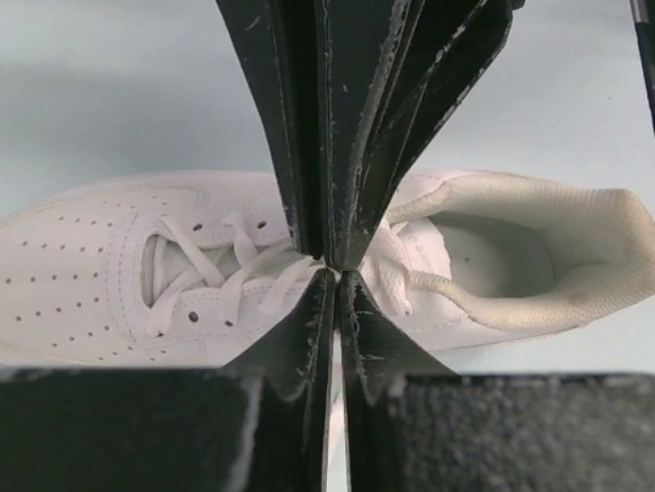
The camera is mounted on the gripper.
Input: From where the camera sits, does the surface at (433, 287) lie nearer than the surface at (263, 20)?
Output: no
Input: From where the camera sits, does the surface at (171, 140) lie nearer than the surface at (654, 255)?
Output: no
Input: From where the camera sits, does the surface at (402, 310) lie nearer than the shoe seen at (64, 285)?
Output: yes
Input: From where the camera sits, does the surface at (400, 308) lie nearer than the surface at (568, 56)?
Output: yes
Input: Distance between the shoe seen at (64, 285) and the surface at (171, 140) please
Output: 10.9 cm
Input: Distance of the surface at (402, 310) relative to the surface at (654, 255)?
Output: 10.3 cm
